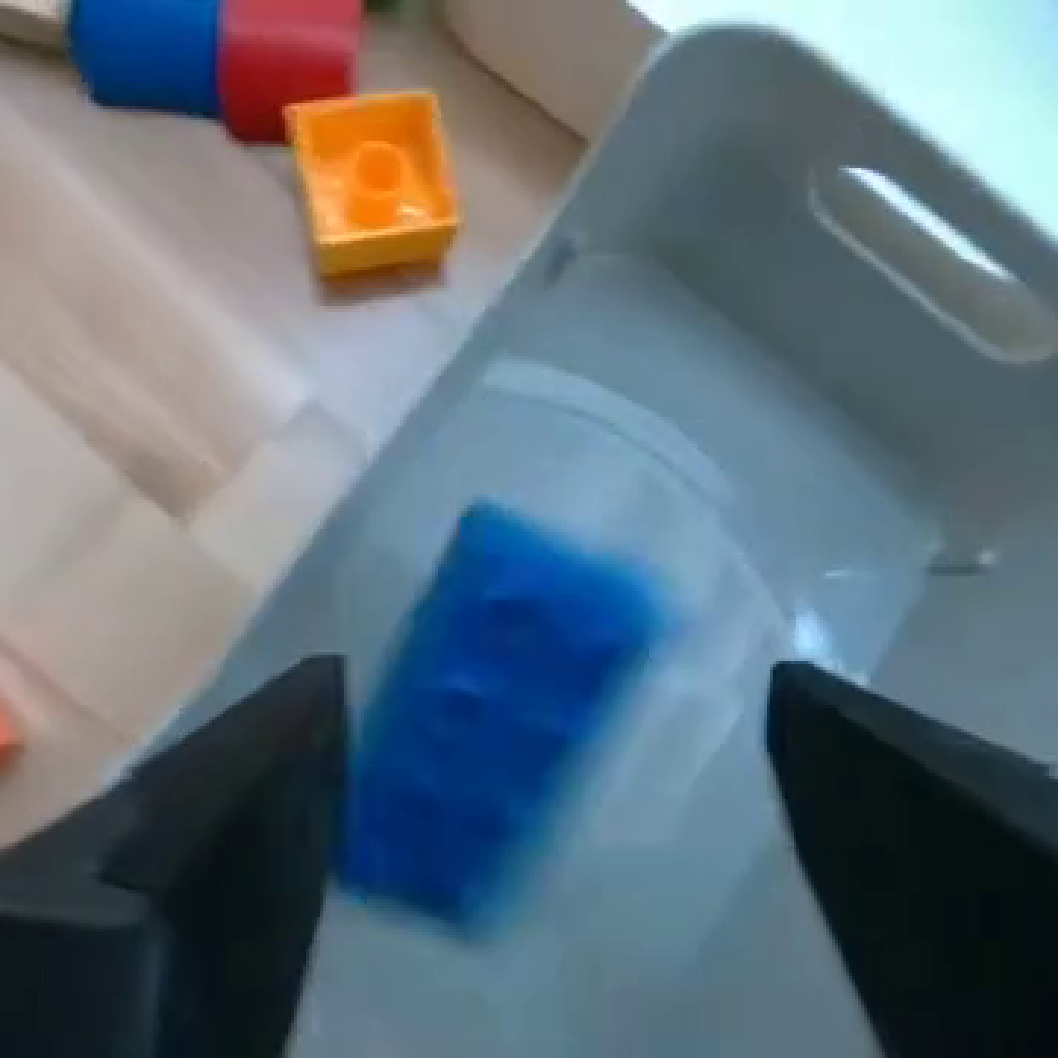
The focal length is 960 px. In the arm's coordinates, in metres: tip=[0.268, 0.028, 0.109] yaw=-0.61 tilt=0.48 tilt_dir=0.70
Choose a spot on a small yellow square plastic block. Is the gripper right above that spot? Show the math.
Small yellow square plastic block: at (365, 136)
Where the gripper would land: (454, 663)
Offset right in the image: about -0.022 m
Offset up in the image: about 0.117 m
Image right, in the arm's axes = (cos(yaw), sin(yaw)) = (cos(-0.61), sin(-0.61)) = (0.820, -0.573)
Image up, in the arm's axes = (-sin(yaw), cos(yaw)) = (0.573, 0.820)
Move = offset right * image right + offset up * image up = -0.022 * (0.820, -0.573) + 0.117 * (0.573, 0.820) = (0.049, 0.109) m
Goal = tip + move = (0.268, 0.028) + (0.049, 0.109) = (0.317, 0.137) m
Distance to move = sqrt(0.049^2 + 0.109^2) = 0.120 m
Lined up (within 0.02 m)? 0.120 >= 0.02, so no
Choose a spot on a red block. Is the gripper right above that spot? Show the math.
Red block: at (295, 74)
Where the gripper would land: (454, 663)
Offset right in the image: about -0.038 m
Offset up in the image: about 0.133 m
Image right, in the arm's axes = (cos(yaw), sin(yaw)) = (cos(-0.61), sin(-0.61)) = (0.820, -0.573)
Image up, in the arm's axes = (-sin(yaw), cos(yaw)) = (0.573, 0.820)
Move = offset right * image right + offset up * image up = -0.038 * (0.820, -0.573) + 0.133 * (0.573, 0.820) = (0.045, 0.131) m
Goal = tip + move = (0.268, 0.028) + (0.045, 0.131) = (0.313, 0.159) m
Distance to move = sqrt(0.045^2 + 0.131^2) = 0.139 m
Lined up (within 0.02 m)? 0.139 >= 0.02, so no
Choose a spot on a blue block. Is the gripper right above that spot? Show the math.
Blue block: at (157, 74)
Where the gripper would land: (454, 663)
Offset right in the image: about -0.070 m
Offset up in the image: about 0.134 m
Image right, in the arm's axes = (cos(yaw), sin(yaw)) = (cos(-0.61), sin(-0.61)) = (0.820, -0.573)
Image up, in the arm's axes = (-sin(yaw), cos(yaw)) = (0.573, 0.820)
Move = offset right * image right + offset up * image up = -0.070 * (0.820, -0.573) + 0.134 * (0.573, 0.820) = (0.019, 0.150) m
Goal = tip + move = (0.268, 0.028) + (0.019, 0.150) = (0.287, 0.178) m
Distance to move = sqrt(0.019^2 + 0.150^2) = 0.151 m
Lined up (within 0.02 m)? 0.151 >= 0.02, so no
